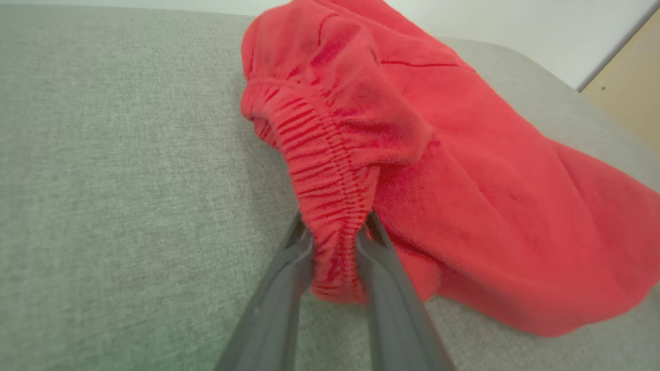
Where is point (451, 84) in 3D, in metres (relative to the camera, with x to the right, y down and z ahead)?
(0.078, -0.065, 0.181)

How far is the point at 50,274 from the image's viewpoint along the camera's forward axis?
86 mm

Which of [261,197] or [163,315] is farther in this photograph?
[261,197]

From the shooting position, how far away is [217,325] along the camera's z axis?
0.092 m

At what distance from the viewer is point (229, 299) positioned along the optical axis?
0.098m

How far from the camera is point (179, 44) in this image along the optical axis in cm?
20.1

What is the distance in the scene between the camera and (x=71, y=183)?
4.20 inches

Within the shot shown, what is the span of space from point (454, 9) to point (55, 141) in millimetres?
661

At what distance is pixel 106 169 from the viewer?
0.377ft

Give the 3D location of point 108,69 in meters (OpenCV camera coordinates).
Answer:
(-0.125, -0.066, 0.158)

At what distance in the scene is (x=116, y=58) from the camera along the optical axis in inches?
6.59

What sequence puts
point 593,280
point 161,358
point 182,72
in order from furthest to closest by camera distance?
point 182,72, point 593,280, point 161,358

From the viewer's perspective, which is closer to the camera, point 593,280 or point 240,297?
point 240,297

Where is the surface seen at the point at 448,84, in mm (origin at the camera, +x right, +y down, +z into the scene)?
(76, -64, 180)

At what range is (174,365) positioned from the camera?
0.082m

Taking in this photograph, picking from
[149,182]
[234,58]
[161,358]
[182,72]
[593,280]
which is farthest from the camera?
[234,58]

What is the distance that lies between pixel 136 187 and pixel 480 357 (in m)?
0.160

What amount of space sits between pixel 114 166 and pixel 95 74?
0.074m

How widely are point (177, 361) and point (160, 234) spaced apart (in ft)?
0.149

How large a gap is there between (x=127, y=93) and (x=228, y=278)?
11.8 cm

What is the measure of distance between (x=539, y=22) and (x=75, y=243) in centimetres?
91.3

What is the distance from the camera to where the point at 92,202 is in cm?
10.4
